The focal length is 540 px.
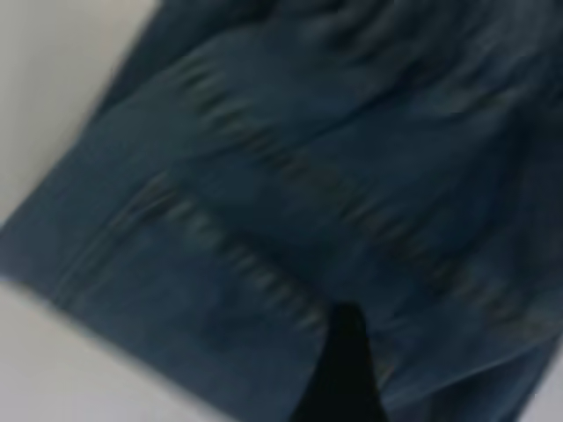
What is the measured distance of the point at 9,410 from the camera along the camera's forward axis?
0.853 feet

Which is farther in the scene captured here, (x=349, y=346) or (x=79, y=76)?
(x=79, y=76)

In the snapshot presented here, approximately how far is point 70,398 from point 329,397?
8.21 inches

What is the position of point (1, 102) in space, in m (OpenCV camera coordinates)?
(-0.124, -0.050, 0.236)

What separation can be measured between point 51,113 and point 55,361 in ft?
0.375

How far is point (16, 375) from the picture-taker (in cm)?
25.6

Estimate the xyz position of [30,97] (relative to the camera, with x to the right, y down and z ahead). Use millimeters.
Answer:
(-111, -52, 234)

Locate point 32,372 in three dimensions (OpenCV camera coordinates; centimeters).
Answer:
(-12.0, 7.3, 25.5)

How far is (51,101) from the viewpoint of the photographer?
23.3 centimetres

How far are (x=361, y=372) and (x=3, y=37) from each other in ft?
0.706

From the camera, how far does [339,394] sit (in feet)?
0.291

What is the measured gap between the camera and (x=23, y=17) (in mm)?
228

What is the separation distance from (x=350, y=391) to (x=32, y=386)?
219mm

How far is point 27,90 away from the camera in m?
0.234

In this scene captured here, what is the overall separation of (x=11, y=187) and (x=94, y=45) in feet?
0.240

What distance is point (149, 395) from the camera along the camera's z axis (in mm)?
253

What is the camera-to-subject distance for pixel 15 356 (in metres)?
0.255

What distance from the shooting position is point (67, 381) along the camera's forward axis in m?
0.255

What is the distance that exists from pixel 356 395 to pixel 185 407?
183 mm
